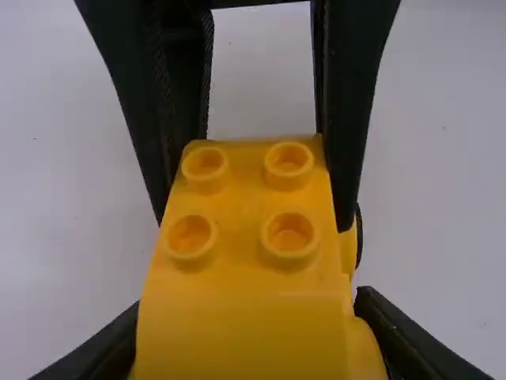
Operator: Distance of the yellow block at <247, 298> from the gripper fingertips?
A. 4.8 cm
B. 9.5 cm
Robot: A. 4.8 cm
